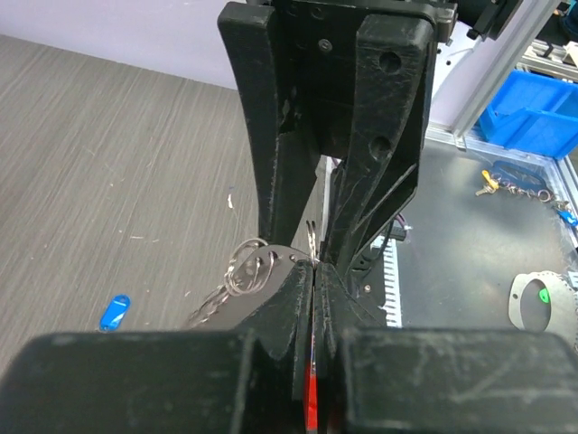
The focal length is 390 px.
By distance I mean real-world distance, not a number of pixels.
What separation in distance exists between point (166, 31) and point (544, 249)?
820mm

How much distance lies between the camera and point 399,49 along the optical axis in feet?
0.396

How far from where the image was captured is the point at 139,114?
0.717 meters

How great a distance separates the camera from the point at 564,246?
70.9 centimetres

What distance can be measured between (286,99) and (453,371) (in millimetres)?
145

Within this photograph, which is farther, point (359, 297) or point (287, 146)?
point (359, 297)

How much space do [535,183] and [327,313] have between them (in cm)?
89.2

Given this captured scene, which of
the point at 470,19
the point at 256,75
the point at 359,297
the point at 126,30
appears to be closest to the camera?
the point at 256,75

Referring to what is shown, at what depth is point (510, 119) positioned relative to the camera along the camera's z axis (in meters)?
0.796

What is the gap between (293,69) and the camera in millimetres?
162

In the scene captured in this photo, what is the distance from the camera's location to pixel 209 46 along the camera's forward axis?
0.764 m

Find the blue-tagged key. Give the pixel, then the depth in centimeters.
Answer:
(114, 312), 50.0 centimeters

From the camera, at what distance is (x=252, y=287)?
17.0cm

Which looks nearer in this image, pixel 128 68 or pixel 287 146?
pixel 287 146

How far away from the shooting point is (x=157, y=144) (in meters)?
0.682

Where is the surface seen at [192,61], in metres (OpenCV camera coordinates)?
(-0.190, -0.309, 0.794)

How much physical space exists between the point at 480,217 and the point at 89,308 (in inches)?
25.92

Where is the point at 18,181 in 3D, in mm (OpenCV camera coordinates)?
(-391, -51, 592)
